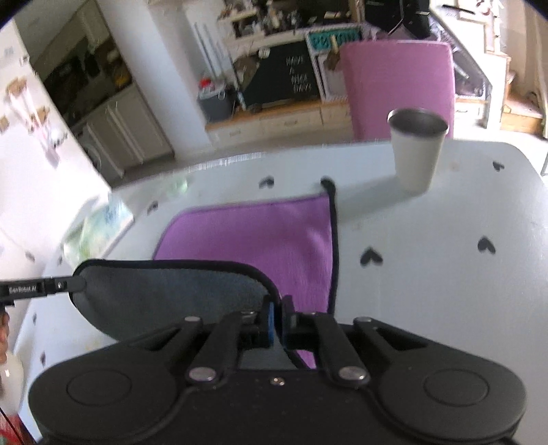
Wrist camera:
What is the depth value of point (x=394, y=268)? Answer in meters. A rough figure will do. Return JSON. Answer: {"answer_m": 0.27}
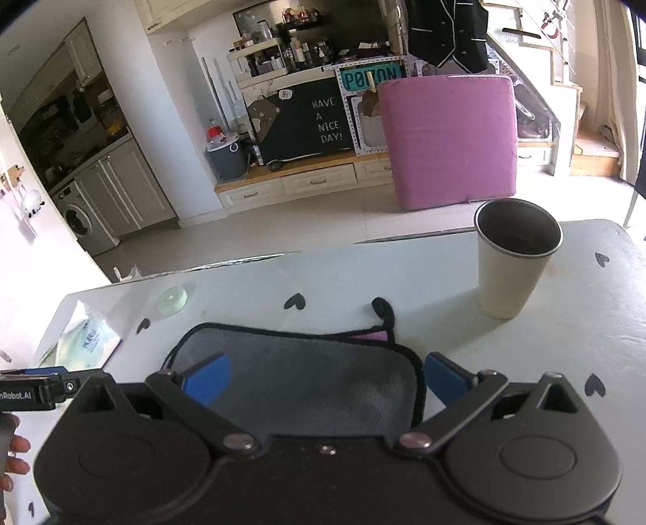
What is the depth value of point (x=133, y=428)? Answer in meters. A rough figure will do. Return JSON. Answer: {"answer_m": 0.05}
